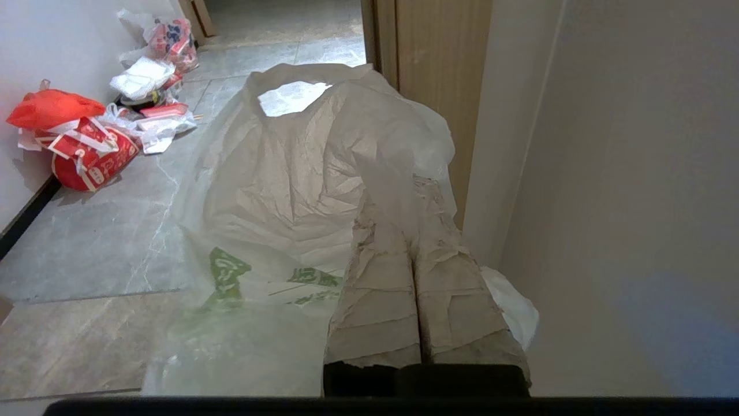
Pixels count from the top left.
The point at (x=649, y=263) nearer to the lens than the point at (x=97, y=359)? (yes/no)
=> Yes.
Is the point at (x=656, y=249) farther from the camera than the point at (x=171, y=32)? (yes/no)
=> No.
Report the depth value at the point at (x=555, y=313). Report lengths in centimeters. Just the number.
=> 37.8
The point at (x=33, y=281) vs the point at (x=190, y=96): is the first one farther from the camera? (yes/no)
=> No.
